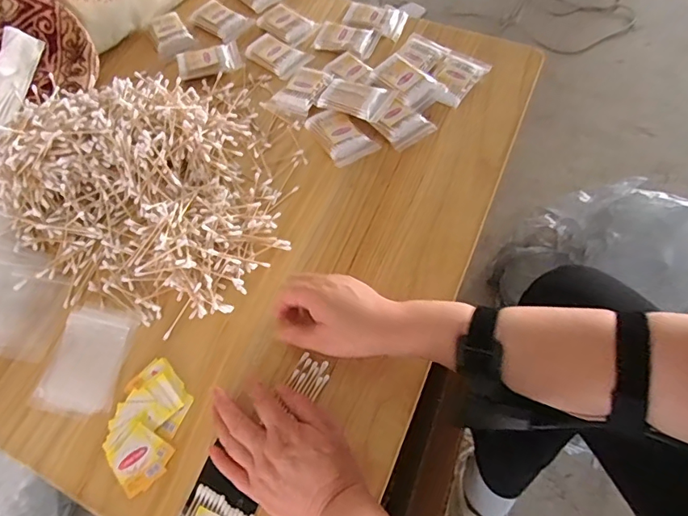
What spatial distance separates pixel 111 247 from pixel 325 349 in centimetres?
28.8

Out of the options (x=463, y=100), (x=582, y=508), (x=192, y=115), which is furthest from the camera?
(x=582, y=508)

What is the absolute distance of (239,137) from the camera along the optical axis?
2.043 feet

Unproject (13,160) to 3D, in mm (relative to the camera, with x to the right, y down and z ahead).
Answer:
(-371, -110, 506)

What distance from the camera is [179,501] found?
44.0 cm

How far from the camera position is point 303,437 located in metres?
0.423

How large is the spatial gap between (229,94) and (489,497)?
74.0cm

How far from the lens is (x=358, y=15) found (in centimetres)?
76.1

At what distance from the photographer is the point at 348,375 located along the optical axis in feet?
1.645

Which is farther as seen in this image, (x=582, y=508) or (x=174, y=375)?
(x=582, y=508)

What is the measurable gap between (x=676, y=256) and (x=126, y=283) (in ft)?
3.049

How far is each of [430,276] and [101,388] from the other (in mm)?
369

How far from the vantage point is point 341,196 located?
601mm

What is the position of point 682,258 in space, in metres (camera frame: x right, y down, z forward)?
(0.600, 0.000, 0.941)

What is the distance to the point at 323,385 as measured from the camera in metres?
0.493

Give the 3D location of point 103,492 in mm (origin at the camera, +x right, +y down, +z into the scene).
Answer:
(-223, 218, 436)

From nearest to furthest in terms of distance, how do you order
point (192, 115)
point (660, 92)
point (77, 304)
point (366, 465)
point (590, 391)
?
1. point (590, 391)
2. point (366, 465)
3. point (77, 304)
4. point (192, 115)
5. point (660, 92)

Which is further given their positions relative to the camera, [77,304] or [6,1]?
[6,1]

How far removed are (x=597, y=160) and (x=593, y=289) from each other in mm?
828

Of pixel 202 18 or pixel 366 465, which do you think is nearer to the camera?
pixel 366 465

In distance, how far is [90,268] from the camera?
1.744 feet

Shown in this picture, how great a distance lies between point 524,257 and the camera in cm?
102.7

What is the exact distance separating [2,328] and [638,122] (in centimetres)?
148.3
